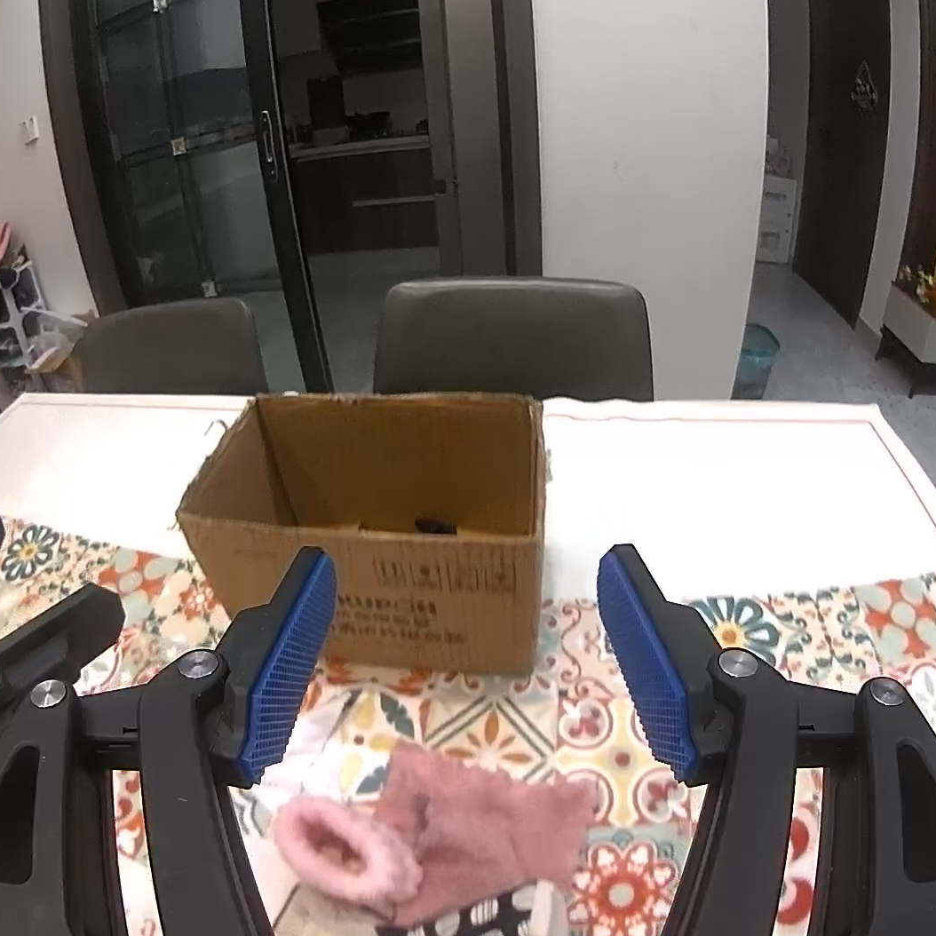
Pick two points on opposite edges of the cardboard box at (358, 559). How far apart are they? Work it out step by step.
Physical size ~ 20.1 cm
Edge pixels: (355, 660), (365, 396)
Size in pixels = sqrt((365 - 355)**2 + (660 - 396)**2) = 264 px
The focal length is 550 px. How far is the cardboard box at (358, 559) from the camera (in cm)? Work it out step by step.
Depth = focal length * physical size / size in pixels = 550 * 20.1 / 264 = 41.9 cm
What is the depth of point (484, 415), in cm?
41.4
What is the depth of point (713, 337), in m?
1.451
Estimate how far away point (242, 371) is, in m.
0.760
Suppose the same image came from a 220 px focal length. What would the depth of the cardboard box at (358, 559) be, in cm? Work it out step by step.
Depth = focal length * physical size / size in pixels = 220 * 20.1 / 264 = 16.8 cm
